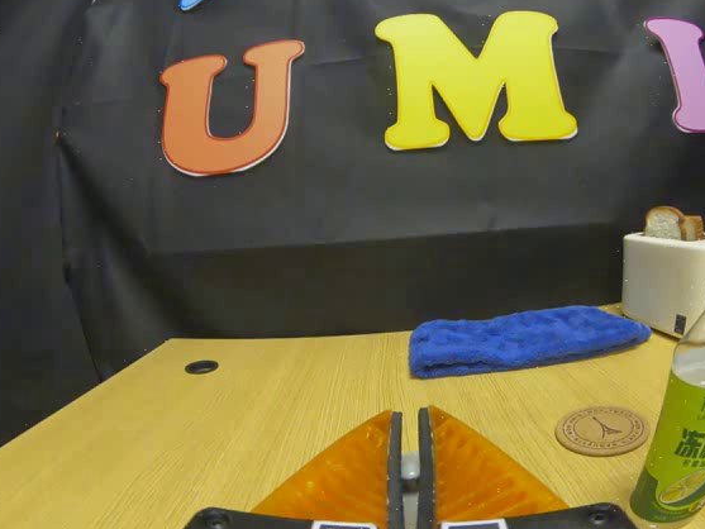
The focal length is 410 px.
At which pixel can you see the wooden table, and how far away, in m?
(229, 442), 0.350 m

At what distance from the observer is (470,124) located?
1.967 ft

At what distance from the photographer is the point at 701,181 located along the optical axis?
0.51 metres

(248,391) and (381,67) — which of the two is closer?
(248,391)

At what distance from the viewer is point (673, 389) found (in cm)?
14.1

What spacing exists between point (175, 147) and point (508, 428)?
28.48 inches

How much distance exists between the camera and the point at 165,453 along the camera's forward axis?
0.32 meters

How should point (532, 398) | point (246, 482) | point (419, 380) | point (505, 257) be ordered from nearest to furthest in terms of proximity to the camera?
point (246, 482), point (532, 398), point (419, 380), point (505, 257)

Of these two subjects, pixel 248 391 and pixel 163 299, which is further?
pixel 163 299

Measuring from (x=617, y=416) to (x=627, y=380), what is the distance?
90 mm

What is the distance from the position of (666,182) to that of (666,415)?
0.60 meters

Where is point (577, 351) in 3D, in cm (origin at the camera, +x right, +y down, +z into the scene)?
(26.9, 12.4, 42.5)

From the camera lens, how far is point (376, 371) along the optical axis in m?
0.50

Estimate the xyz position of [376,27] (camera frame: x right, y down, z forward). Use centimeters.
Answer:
(2.9, -48.3, 61.2)

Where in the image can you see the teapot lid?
[409, 470]

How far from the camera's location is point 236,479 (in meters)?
0.29

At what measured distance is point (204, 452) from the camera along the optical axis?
330 millimetres

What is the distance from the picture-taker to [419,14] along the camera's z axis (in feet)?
1.95

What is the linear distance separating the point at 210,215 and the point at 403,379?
0.45 m
